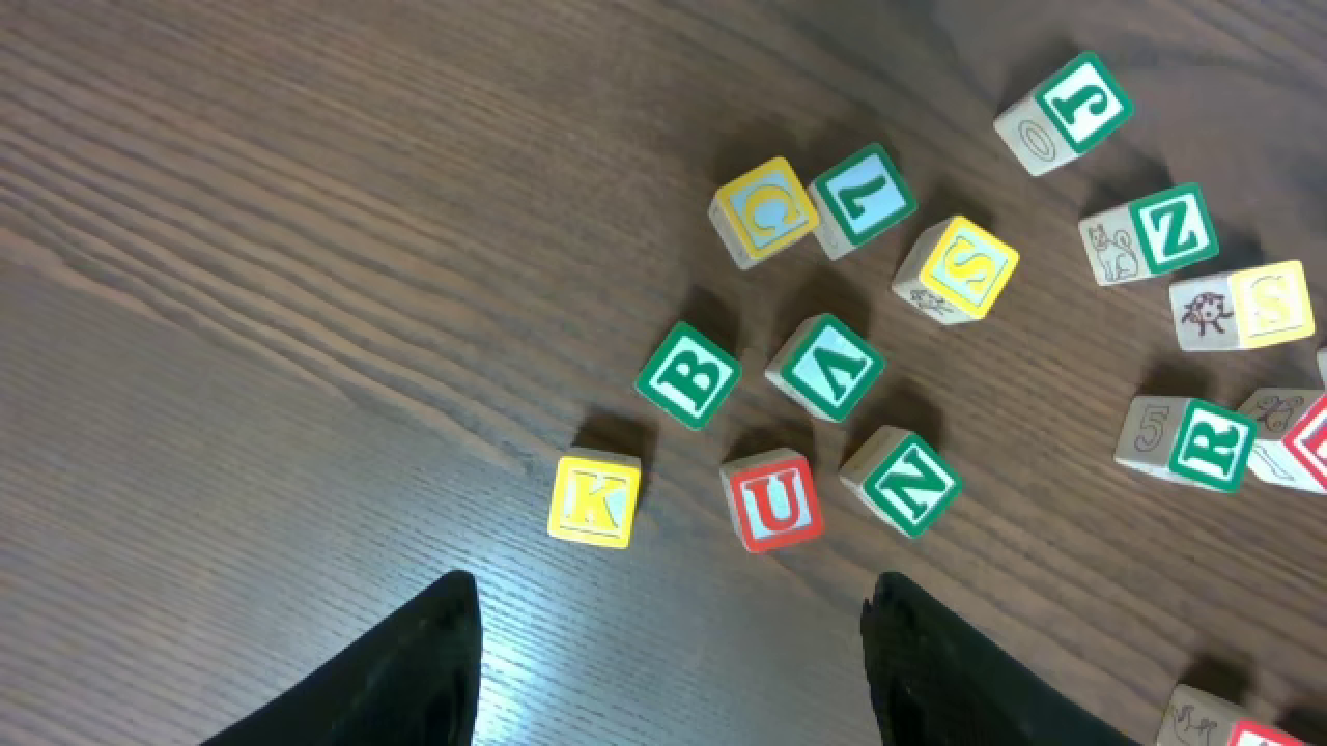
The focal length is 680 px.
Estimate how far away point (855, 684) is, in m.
0.280
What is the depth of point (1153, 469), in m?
0.268
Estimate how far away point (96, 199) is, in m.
0.267
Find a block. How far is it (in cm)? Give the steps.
Pixel: (1075, 110)
Edges: (1041, 86), (1090, 150)
Apparent size = sqrt((1090 - 1041)^2 + (150 - 86)^2) = 81 px
Actual size: about 3.1 cm
Depth = focal length * actual size / apparent size = 680 * 3.1 / 81 = 26.0 cm
